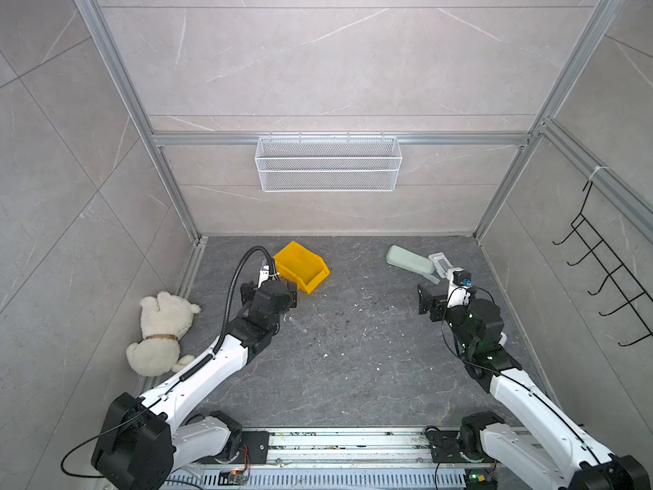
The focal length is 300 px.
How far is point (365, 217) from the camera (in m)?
1.212
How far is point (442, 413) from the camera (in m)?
0.808
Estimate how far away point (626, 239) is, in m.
0.680
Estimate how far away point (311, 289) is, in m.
1.030
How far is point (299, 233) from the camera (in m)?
1.255
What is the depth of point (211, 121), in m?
0.907
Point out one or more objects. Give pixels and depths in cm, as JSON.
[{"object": "white wire mesh basket", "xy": [278, 169], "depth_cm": 95.8}]
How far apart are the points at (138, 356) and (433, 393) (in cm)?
83.4
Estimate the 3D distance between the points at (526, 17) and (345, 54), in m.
0.441
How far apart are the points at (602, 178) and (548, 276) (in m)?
0.320
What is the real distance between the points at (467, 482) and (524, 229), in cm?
78.7
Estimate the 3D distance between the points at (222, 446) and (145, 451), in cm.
27.8
